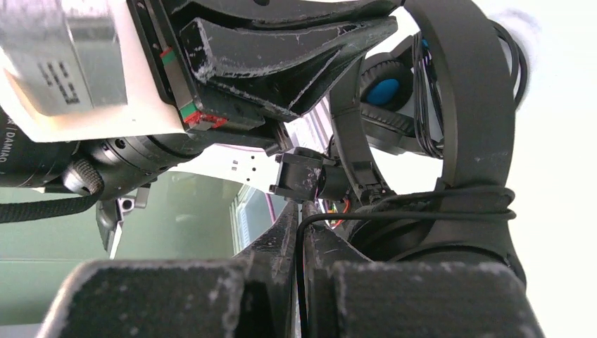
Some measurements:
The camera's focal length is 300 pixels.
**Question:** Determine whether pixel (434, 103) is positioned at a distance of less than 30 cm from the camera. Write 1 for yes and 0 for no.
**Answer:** 0

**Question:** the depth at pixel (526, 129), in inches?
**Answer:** 12.8 in

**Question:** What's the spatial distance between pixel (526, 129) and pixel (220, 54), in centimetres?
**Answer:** 34.6 cm

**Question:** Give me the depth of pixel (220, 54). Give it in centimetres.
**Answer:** 11.3 cm

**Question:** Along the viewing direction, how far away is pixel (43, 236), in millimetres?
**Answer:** 1310 mm

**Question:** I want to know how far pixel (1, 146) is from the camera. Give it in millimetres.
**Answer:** 126 mm

